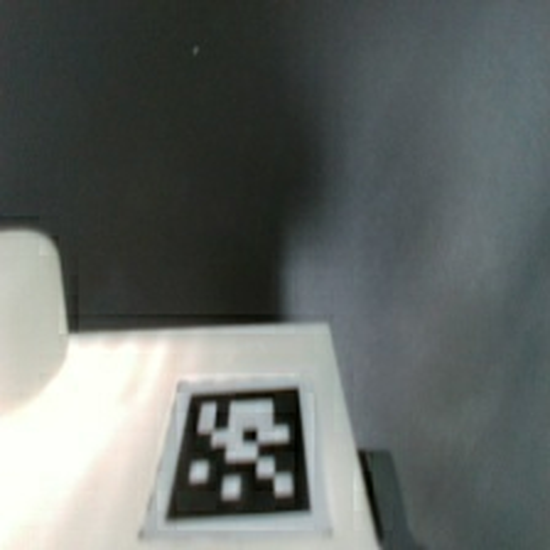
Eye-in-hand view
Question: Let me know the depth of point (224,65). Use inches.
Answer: 4 in.

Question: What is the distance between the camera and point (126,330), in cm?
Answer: 11 cm.

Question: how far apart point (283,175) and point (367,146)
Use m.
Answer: 0.02 m.

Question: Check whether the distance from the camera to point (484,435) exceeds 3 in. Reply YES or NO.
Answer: YES.

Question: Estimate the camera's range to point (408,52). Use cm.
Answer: 10 cm.

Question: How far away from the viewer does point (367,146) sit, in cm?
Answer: 10 cm.

